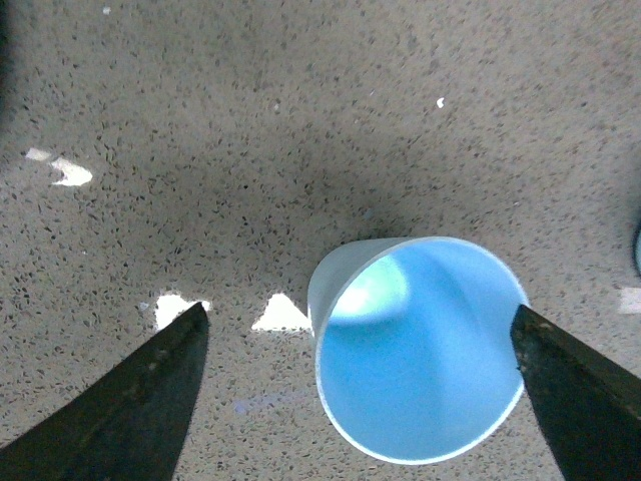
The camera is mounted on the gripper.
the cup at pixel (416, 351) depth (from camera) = 184 mm
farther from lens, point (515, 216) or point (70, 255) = point (515, 216)
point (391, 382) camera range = 172 mm
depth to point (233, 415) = 206 mm
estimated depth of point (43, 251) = 180 mm
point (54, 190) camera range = 178 mm
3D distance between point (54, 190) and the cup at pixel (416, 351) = 179 mm
